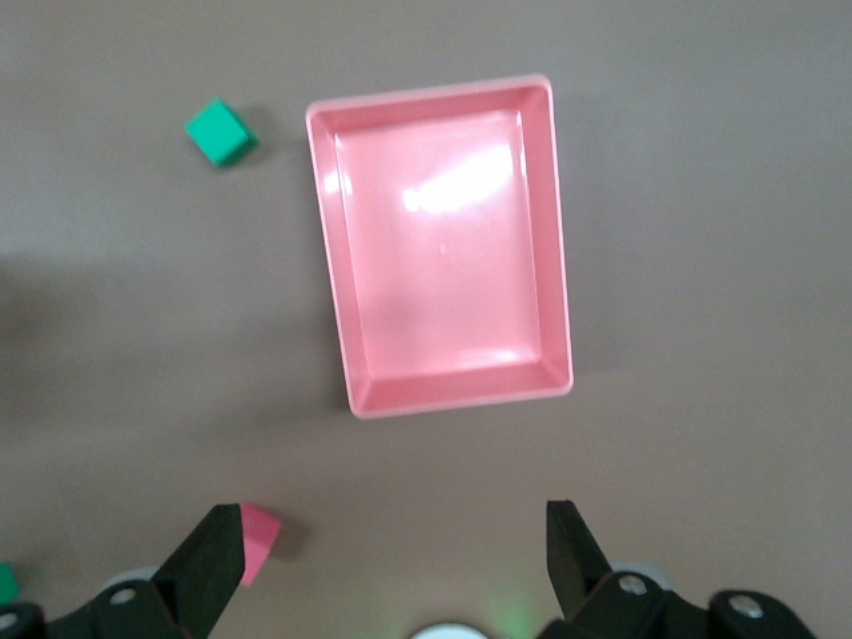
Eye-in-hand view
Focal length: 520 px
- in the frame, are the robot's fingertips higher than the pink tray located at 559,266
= no
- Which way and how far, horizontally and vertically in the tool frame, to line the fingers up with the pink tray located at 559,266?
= 0.150 m to the right, 0.073 m up
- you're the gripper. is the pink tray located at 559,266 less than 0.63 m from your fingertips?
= yes
